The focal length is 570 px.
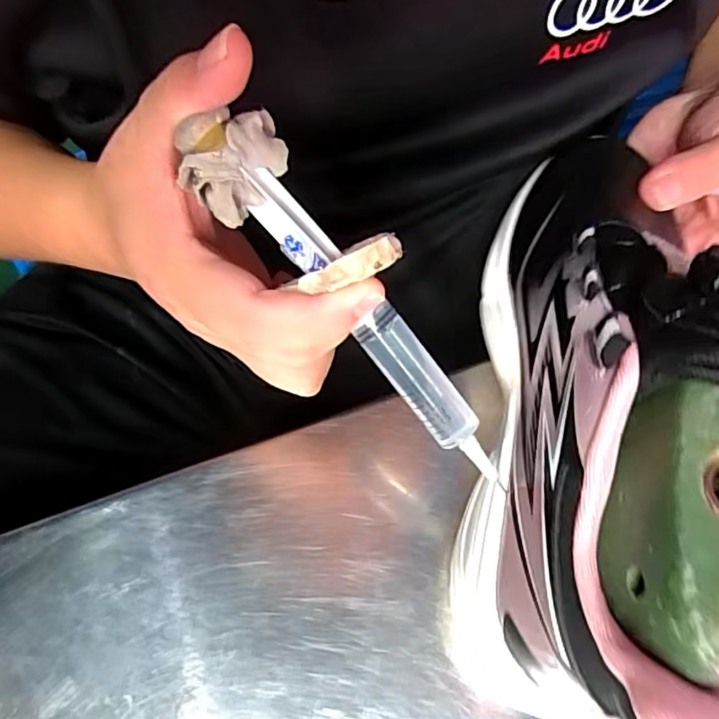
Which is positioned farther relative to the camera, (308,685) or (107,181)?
(308,685)

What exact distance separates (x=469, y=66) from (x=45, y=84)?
189 mm

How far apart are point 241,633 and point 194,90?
0.207 meters

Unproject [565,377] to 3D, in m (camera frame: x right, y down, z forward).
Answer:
(0.068, 0.006, 0.188)

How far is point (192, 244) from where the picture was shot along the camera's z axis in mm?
189

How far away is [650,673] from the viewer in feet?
0.452

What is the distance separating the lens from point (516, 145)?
0.891ft

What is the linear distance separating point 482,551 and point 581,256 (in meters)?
0.115

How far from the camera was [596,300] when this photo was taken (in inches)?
7.47

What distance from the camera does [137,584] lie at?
0.812 ft

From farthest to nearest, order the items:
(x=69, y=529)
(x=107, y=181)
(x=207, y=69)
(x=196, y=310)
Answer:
(x=69, y=529) → (x=107, y=181) → (x=196, y=310) → (x=207, y=69)

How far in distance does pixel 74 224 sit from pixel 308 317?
0.130 meters

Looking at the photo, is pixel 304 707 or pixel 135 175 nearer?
pixel 135 175

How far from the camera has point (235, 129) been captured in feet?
0.585

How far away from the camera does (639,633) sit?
14.9 cm

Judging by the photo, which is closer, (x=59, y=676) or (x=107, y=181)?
(x=107, y=181)

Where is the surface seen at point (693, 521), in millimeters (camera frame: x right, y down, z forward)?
(83, 40, 141)

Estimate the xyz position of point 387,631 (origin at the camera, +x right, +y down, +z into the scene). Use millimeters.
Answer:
(12, 113, 238)

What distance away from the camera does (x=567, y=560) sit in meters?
0.167

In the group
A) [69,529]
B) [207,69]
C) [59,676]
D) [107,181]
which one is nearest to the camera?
[207,69]

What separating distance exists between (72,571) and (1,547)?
0.116 feet

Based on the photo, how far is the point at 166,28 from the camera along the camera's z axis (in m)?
0.217
